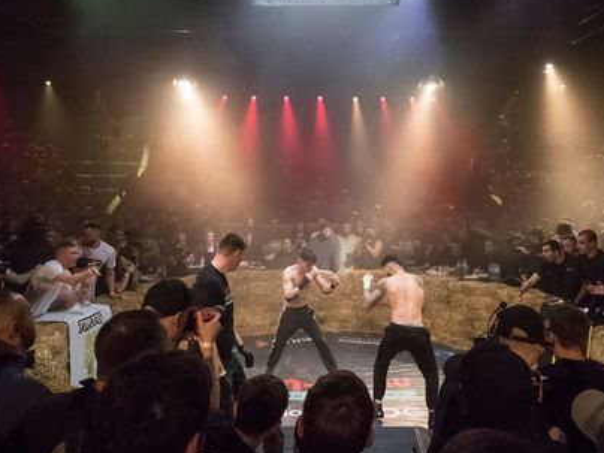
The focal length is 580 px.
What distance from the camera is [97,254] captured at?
7.87 m

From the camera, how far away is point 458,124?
18693 millimetres

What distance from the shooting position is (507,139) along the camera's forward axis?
17839mm

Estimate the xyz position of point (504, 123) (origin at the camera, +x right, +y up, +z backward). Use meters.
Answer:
(6.56, 3.34, -18.08)

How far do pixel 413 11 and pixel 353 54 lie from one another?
14.2 ft

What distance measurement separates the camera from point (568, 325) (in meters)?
2.89

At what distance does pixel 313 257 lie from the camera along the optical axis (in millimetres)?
6428

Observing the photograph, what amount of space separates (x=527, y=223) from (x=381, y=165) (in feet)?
20.7

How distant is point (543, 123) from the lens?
697 inches

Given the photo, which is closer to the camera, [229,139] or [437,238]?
[437,238]

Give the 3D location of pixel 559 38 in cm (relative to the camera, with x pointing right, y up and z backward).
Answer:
(670, 489, -1430)

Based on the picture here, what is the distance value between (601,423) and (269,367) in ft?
16.1

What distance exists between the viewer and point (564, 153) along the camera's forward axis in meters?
16.6

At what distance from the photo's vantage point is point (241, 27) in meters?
15.9

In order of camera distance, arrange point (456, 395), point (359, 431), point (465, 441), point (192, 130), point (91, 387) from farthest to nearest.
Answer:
point (192, 130), point (456, 395), point (91, 387), point (359, 431), point (465, 441)

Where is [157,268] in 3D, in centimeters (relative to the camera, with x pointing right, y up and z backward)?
(-258, -74, -1058)

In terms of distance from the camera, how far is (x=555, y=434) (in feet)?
8.45

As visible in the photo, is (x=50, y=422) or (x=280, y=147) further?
(x=280, y=147)

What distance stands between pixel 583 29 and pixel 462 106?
17.0 ft

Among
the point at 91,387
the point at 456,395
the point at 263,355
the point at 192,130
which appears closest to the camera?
the point at 91,387

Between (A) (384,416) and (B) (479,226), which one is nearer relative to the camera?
(A) (384,416)

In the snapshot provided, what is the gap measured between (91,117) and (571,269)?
40.4 ft

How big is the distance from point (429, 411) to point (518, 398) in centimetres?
366
